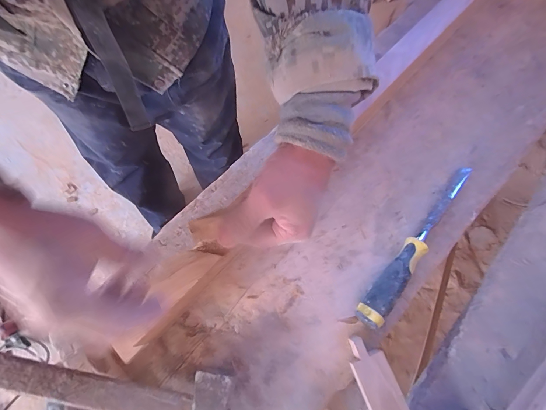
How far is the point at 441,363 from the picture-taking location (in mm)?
353

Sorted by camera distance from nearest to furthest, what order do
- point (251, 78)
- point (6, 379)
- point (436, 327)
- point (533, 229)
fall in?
point (6, 379)
point (533, 229)
point (436, 327)
point (251, 78)

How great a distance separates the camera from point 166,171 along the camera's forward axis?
93.9cm

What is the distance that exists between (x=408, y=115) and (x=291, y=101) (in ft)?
1.023

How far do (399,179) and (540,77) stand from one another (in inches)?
13.71

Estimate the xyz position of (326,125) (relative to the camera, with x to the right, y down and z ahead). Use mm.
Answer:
(43, -63, 234)

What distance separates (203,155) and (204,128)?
0.372 feet

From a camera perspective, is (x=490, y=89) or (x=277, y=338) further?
(x=490, y=89)

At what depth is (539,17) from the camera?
58.5 centimetres

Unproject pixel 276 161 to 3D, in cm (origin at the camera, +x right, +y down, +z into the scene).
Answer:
(0.3, -3.6, 24.4)

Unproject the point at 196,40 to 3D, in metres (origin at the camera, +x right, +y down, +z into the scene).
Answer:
(-0.130, -0.278, 0.497)

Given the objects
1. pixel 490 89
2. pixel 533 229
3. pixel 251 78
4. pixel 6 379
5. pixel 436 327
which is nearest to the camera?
pixel 6 379

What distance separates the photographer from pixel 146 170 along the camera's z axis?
2.728 feet

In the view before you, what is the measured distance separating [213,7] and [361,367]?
1.904ft

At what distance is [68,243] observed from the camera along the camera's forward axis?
21.1cm

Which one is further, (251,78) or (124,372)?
(251,78)

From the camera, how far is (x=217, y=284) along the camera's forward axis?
0.377 metres

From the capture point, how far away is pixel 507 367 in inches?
13.51

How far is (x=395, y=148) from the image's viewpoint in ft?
1.485

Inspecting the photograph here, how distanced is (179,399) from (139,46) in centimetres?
48.5

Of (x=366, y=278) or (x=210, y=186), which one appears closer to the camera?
(x=366, y=278)

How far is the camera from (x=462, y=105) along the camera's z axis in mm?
488

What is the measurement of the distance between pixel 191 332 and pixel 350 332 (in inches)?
7.70
